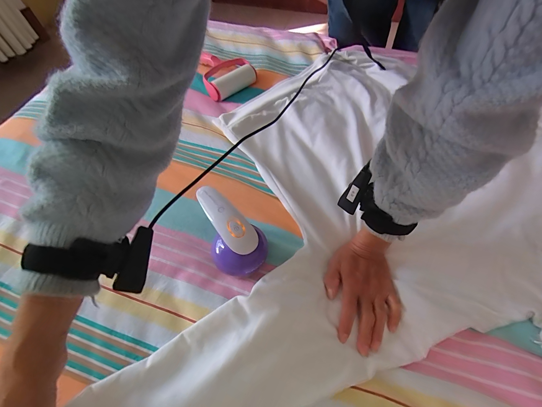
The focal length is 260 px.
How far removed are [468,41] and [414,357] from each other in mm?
339

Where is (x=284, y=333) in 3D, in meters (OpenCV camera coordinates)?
(0.017, 0.158, 0.320)

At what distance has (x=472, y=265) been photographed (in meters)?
0.373

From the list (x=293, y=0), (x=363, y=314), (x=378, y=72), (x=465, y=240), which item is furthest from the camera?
(x=293, y=0)

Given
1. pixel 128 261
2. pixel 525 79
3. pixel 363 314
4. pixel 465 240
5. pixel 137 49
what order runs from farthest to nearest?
pixel 465 240 → pixel 363 314 → pixel 128 261 → pixel 137 49 → pixel 525 79

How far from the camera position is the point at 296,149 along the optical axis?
502mm

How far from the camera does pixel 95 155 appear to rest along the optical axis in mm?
229

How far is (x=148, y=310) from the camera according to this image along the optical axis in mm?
352

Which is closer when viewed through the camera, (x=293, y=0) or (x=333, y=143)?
(x=333, y=143)

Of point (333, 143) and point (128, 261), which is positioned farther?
point (333, 143)

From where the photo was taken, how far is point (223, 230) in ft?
1.134

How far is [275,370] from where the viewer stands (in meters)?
0.299

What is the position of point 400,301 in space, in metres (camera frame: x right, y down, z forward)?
(0.181, 0.137, 0.368)

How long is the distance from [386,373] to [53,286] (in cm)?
36.4

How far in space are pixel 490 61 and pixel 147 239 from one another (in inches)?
13.18

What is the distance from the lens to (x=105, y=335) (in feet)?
1.097

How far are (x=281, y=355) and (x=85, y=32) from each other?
35.2cm

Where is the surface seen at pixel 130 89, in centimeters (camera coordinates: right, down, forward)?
(-11.2, -9.0, 20.9)

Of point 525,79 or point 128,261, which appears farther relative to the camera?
point 128,261

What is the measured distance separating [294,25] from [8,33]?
168.1 centimetres

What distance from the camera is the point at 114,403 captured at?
285mm

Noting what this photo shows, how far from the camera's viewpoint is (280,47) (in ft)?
2.230

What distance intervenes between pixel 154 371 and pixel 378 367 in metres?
0.268
